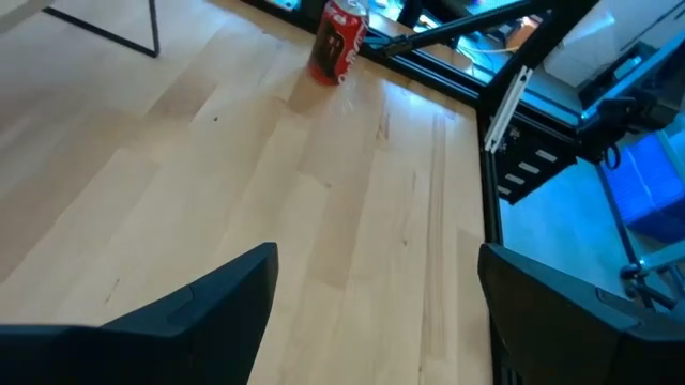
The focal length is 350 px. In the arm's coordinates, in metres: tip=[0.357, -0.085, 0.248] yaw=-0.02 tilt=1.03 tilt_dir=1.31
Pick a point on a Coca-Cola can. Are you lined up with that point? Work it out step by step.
Coca-Cola can: pixel (344, 26)
Spot straight below the gripper: (249, 378)
Error right in the image ≈ 0.039 m
Error up in the image ≈ 0.409 m
Image right, in the arm's axes = (cos(yaw), sin(yaw)) = (cos(-0.02), sin(-0.02)) = (1.000, -0.020)
Image up, in the arm's axes = (-sin(yaw), cos(yaw)) = (0.020, 1.000)
Move = error right × image right + error up × image up = 0.039 × (1.000, -0.020) + 0.409 × (0.020, 1.000) = (0.047, 0.408) m
Target = tip + move = (0.357, -0.085) + (0.047, 0.408) = (0.404, 0.323) m
Length of the move = √(0.047² + 0.408²) = 0.411 m
Lined up (within 0.02 m)? 0.411 ≥ 0.02, so no
